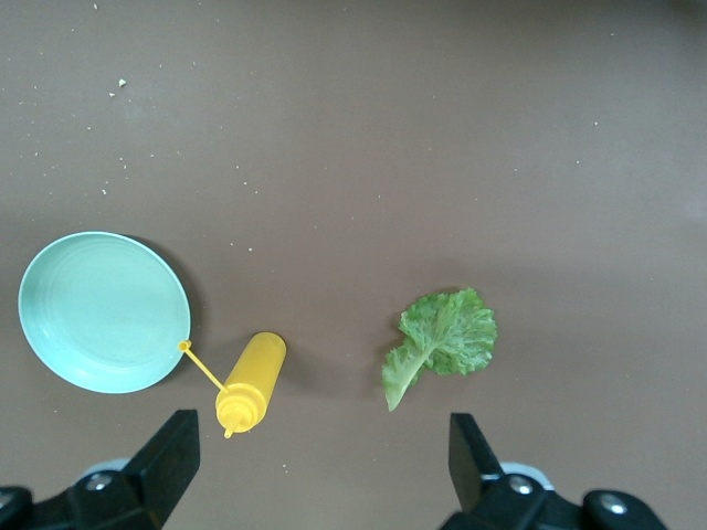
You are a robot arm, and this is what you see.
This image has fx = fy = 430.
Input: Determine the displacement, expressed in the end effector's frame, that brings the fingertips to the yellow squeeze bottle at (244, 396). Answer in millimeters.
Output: left: 88 mm / down: 82 mm / forward: 213 mm
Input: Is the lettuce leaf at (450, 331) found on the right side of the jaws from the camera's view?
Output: yes
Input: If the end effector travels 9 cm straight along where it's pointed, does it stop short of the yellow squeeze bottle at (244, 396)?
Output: yes
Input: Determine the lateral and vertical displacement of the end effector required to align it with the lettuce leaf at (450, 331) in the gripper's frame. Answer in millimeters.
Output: right: 127 mm / down: 58 mm
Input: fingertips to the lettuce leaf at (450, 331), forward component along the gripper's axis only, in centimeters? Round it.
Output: 34 cm
